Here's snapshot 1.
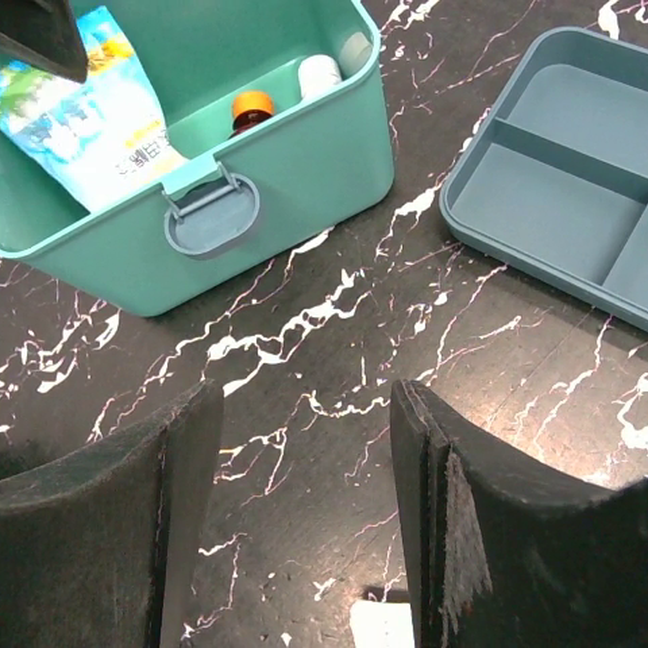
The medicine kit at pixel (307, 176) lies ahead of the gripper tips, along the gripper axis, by 16.4 cm.
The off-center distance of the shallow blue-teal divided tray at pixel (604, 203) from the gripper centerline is 17.8 cm to the right.
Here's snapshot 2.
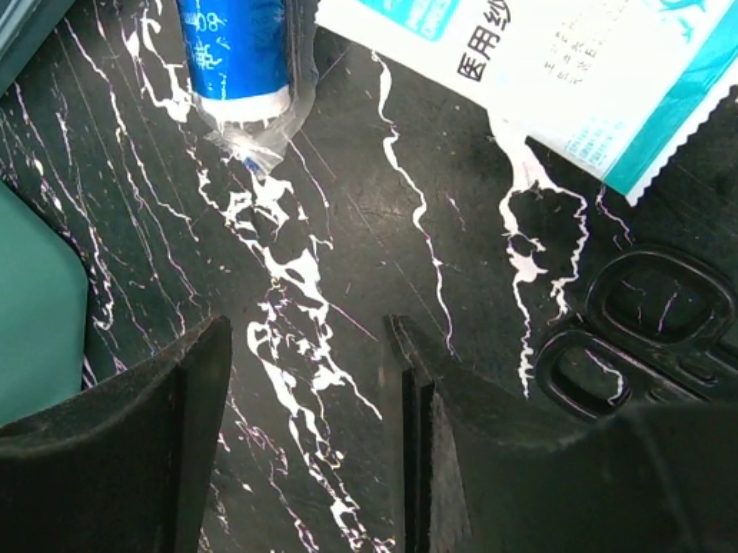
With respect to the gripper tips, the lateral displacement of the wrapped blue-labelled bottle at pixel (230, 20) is 1.9 cm to the left.
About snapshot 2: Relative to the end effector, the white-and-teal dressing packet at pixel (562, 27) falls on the right.
